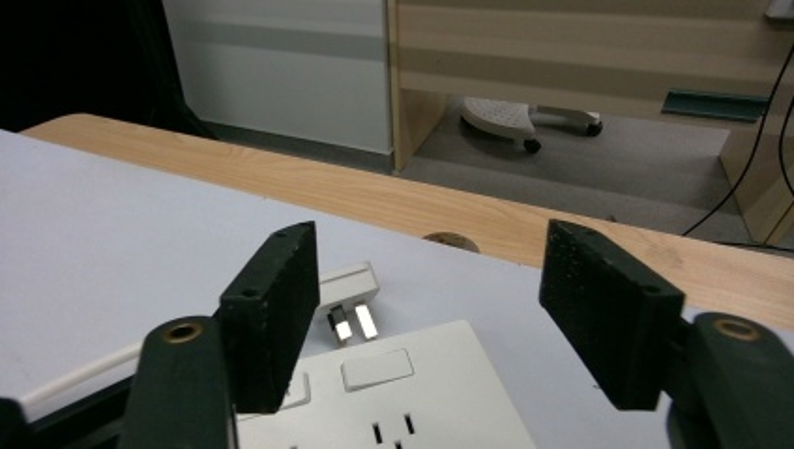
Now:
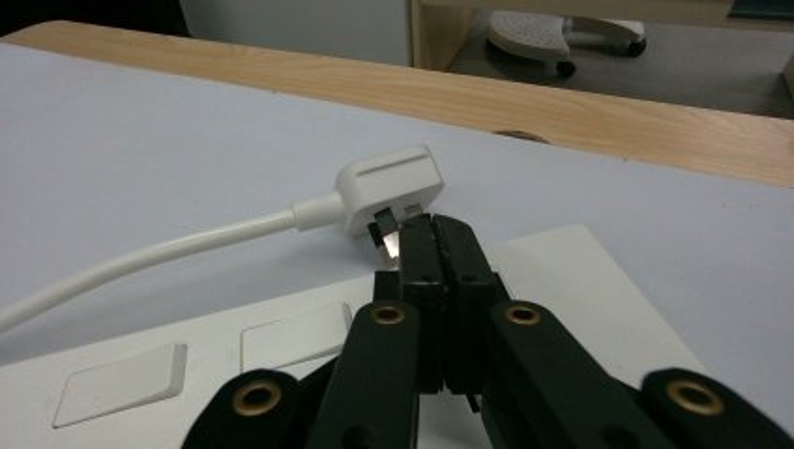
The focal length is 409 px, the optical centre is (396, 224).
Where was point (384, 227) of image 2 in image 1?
[337, 317]
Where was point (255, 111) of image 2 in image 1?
[249, 213]
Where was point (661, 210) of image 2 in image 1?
[537, 305]
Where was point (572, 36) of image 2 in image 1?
[537, 116]
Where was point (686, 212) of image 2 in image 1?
hidden
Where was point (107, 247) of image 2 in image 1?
[132, 326]
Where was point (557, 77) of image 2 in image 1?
[524, 153]
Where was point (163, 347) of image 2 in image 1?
hidden
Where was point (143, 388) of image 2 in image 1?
hidden
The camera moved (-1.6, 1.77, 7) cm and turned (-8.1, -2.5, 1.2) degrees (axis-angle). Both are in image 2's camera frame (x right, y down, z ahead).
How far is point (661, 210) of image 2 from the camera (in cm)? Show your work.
Same point in image 1: (537, 305)
Lens distortion: small
Without the rotation = (537, 305) rotated by (8.1, 2.5, -1.2) degrees = (556, 244)
Parallax in x = 556 - 661 = -105 px
Pixels from centre = 556 - 396 = 160 px
Depth = (focal length · move right - pixels from centre · move ahead) / parallax = (409 · (-1.6) - 160 · 7) / (-105) = (-654.4 - 1120) / (-105) = -1774.4 / (-105) = 16.9 cm
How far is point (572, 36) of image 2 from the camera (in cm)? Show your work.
Same point in image 1: (537, 116)
Lens distortion: small
Without the rotation = (537, 116) rotated by (8.1, 2.5, -1.2) degrees = (562, 45)
Parallax in x = 562 - 572 = -10 px
Pixels from centre = 562 - 396 = 166 px
Depth = (focal length · move right - pixels from centre · move ahead) / parallax = (409 · (-1.6) - 166 · 7) / (-10) = (-654.4 - 1162) / (-10) = -1816.4 / (-10) = 181.6 cm
